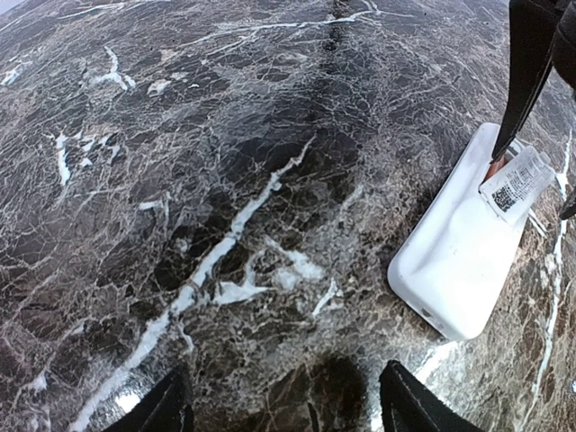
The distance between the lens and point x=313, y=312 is 11.5 cm.
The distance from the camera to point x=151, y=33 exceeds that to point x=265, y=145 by 4.5 cm.
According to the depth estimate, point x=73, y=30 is 20.1 cm from the camera.
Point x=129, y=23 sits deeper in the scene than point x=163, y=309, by 9.2 cm.
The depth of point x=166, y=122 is 15.2 cm.
